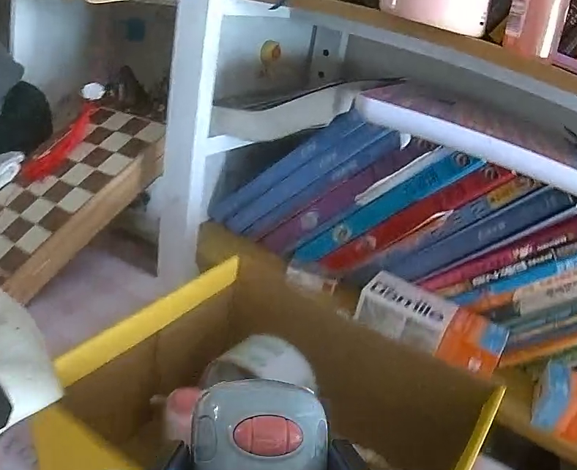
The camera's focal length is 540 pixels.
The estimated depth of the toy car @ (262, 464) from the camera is 11.8 centimetres.
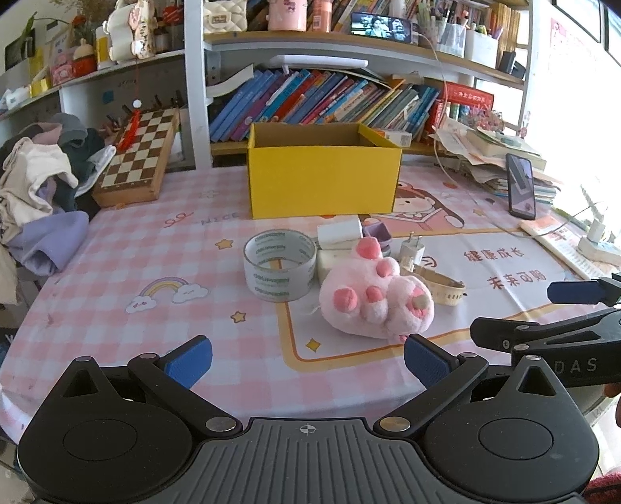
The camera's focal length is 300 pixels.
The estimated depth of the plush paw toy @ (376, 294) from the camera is 24.7 centimetres.
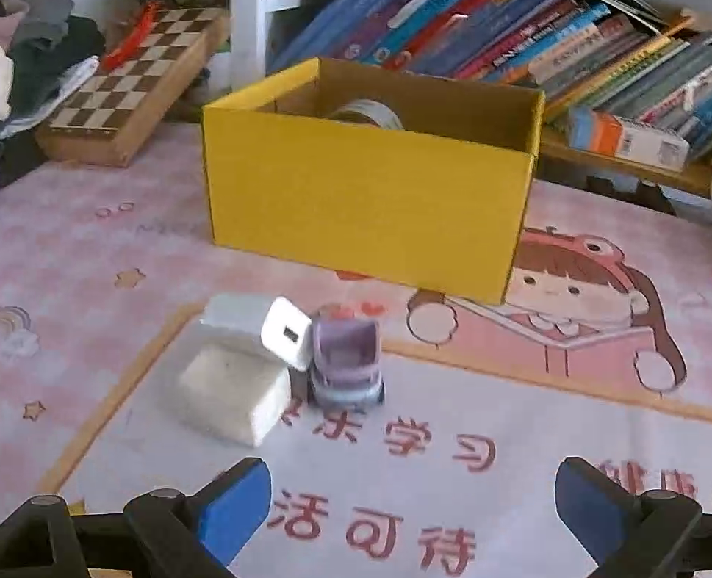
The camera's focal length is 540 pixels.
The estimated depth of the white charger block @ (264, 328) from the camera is 26.5 centimetres.
